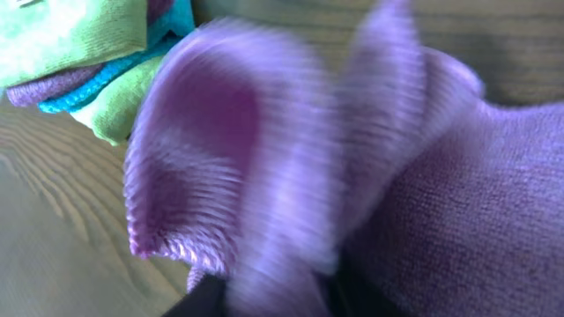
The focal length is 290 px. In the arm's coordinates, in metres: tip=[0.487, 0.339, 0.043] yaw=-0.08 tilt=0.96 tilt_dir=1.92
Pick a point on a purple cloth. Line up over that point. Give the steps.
Purple cloth: pixel (463, 236)
Spot straight below the gripper: (332, 268)
Error right in the image ≈ 0.054 m
Error up in the image ≈ 0.009 m
Image right, in the arm's axes = (cos(yaw), sin(yaw)) = (cos(-0.08), sin(-0.08)) = (0.997, -0.080)
Image up, in the arm's axes = (-sin(yaw), cos(yaw)) = (0.080, 0.997)
Move = error right * image right + error up * image up = 0.054 * (0.997, -0.080) + 0.009 * (0.080, 0.997) = (0.055, 0.005) m
Goal = tip + move = (0.487, 0.339) + (0.055, 0.005) = (0.542, 0.344) m
Length of the move = sqrt(0.055^2 + 0.005^2) = 0.055 m
Lined up before the move (within 0.02 m)? 0.055 >= 0.02, so no
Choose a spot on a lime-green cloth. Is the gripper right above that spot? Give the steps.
Lime-green cloth: pixel (62, 34)
Spot straight below the gripper: (332, 268)
Error right in the image ≈ -0.160 m
Error up in the image ≈ 0.154 m
Image right, in the arm's axes = (cos(yaw), sin(yaw)) = (cos(-0.08), sin(-0.08)) = (0.997, -0.080)
Image up, in the arm's axes = (-sin(yaw), cos(yaw)) = (0.080, 0.997)
Move = error right * image right + error up * image up = -0.160 * (0.997, -0.080) + 0.154 * (0.080, 0.997) = (-0.147, 0.166) m
Goal = tip + move = (0.487, 0.339) + (-0.147, 0.166) = (0.340, 0.505) m
Length of the move = sqrt((-0.147)^2 + 0.166^2) = 0.222 m
Lined up (within 0.02 m)? 0.222 >= 0.02, so no
